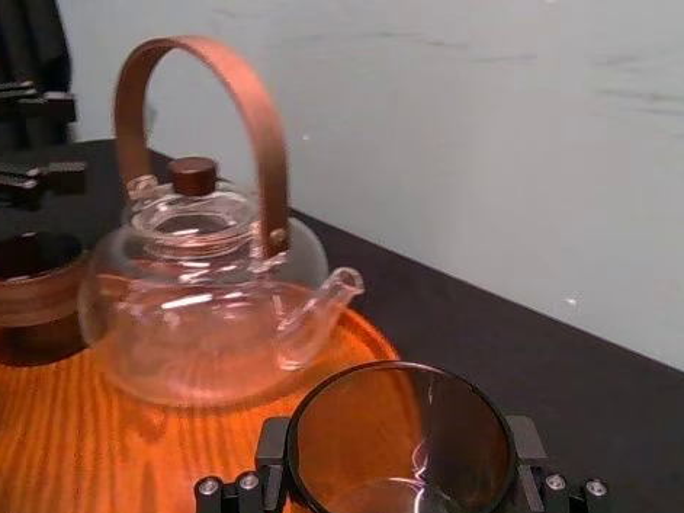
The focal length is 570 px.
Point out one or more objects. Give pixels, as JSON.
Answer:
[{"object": "glass", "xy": [401, 449]}]

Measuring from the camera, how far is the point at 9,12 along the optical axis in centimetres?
90.0

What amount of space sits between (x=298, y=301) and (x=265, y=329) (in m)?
0.023

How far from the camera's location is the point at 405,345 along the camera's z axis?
15.12 inches

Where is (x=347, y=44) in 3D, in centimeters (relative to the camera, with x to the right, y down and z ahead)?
(0.5, -18.4, 49.8)

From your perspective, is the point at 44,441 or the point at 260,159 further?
the point at 44,441

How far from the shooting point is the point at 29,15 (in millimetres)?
915

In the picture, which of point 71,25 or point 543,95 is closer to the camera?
point 543,95

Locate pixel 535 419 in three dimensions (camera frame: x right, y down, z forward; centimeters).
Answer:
(10.9, 9.2, 31.5)

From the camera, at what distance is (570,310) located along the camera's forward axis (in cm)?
41.2

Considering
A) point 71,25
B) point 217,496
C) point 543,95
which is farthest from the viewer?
point 71,25

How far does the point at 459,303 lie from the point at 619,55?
0.202m

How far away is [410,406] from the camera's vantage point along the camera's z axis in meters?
0.194

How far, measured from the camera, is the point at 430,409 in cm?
19.1

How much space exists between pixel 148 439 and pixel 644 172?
12.84 inches

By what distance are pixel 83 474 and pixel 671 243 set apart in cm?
35.4

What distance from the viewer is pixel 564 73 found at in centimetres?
36.4

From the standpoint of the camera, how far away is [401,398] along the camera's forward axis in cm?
19.3
